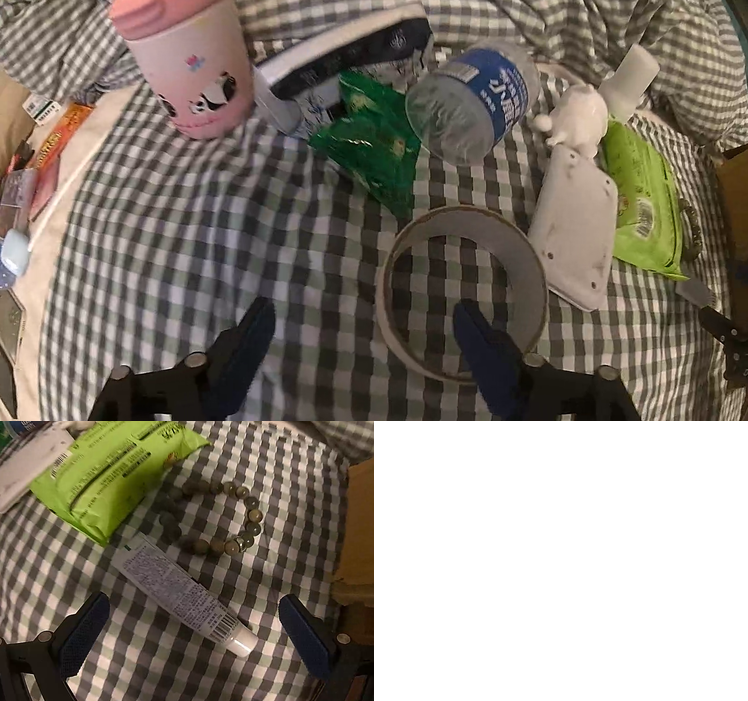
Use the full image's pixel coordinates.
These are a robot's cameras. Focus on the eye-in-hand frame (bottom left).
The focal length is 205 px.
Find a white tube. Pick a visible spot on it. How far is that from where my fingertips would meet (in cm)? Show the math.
Where the fingertips would meet: at (197, 591), depth ≈ 12.9 cm
White tube: at (169, 581), depth ≈ 13.9 cm
Ahead = object depth − fingertip depth = 13.9 − 12.9 = 1.0 cm
Right of the fingertips ≈ -1.9 cm
Down from the fingertips ≈ -0.4 cm
Total distance = √(ahead² + right² + down²) = √(1.0² + (-1.9)² + (-0.4)²) = 2.2 cm
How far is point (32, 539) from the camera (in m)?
0.137
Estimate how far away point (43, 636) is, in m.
0.061
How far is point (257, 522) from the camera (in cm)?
16.4
